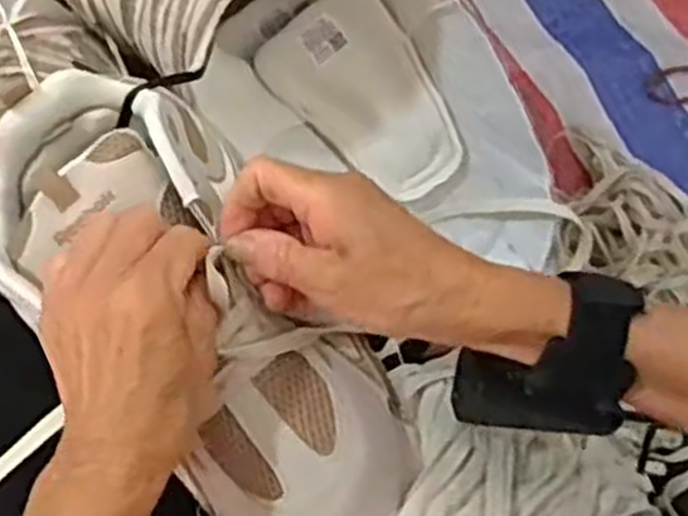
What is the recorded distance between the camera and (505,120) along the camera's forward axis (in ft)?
1.75

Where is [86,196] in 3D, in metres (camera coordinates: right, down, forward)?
(-0.118, -0.028, 0.408)

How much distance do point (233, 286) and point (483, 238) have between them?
218 mm

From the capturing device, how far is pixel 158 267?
0.36 m

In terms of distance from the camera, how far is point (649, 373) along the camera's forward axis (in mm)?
374

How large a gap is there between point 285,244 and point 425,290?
61mm

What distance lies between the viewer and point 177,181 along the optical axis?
40.2 cm

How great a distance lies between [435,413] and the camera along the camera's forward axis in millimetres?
446

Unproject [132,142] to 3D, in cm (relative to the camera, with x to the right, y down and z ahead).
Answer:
(-9.9, -5.4, 41.6)

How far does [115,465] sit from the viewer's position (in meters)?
0.34

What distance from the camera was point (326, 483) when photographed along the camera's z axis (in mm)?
397

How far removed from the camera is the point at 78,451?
35.2 cm

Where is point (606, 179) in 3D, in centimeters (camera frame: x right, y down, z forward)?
(22.1, -7.0, 80.4)

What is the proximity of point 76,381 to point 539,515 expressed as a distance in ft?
0.70

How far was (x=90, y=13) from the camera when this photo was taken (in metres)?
0.53

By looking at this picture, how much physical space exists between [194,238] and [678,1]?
64.3 centimetres

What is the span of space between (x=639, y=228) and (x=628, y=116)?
123 mm
